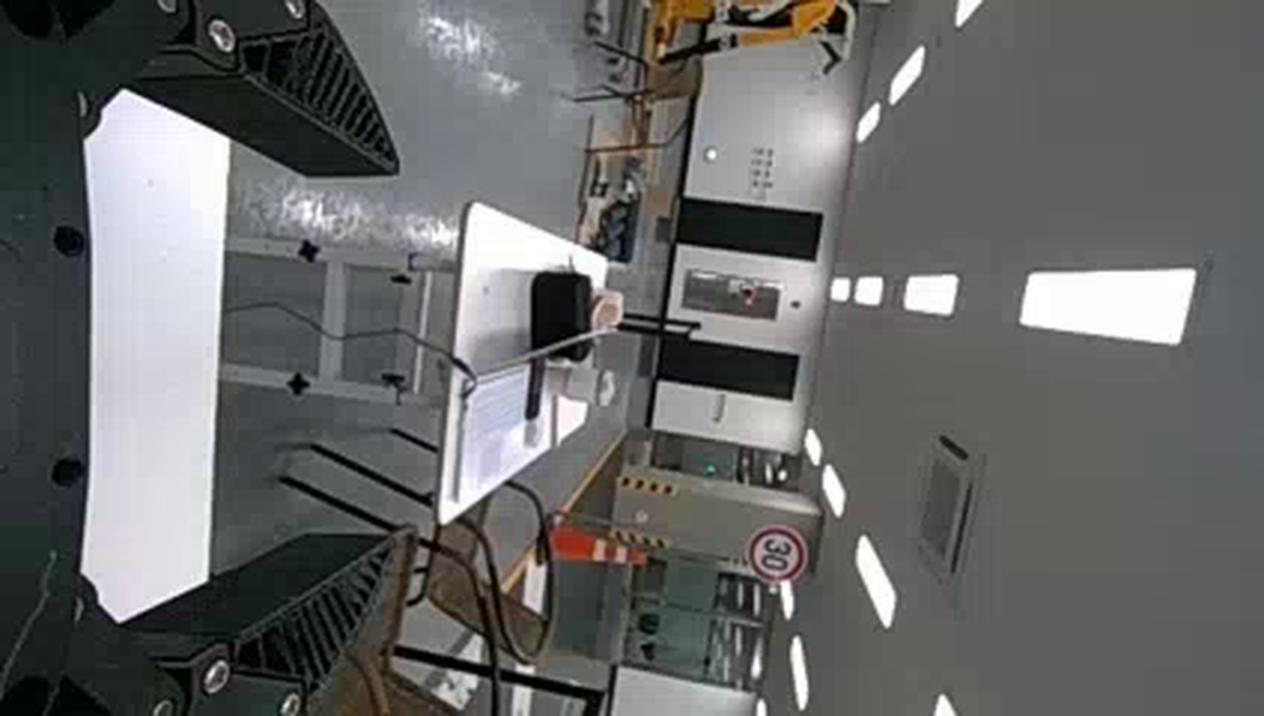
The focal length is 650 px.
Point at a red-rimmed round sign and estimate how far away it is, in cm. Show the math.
Location: (776, 553)
Edge pixels: (749, 553), (806, 553)
Size in the image = 806 - 749 = 57 px
Real size ≈ 41.9 cm
Depth = focal length · real size / size in the image = 650 · 41.9 / 57 = 477.8 cm
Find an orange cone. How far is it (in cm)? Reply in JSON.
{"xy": [594, 547], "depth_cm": 479.1}
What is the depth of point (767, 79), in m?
9.19
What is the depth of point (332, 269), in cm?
130.2
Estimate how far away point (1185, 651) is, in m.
2.02
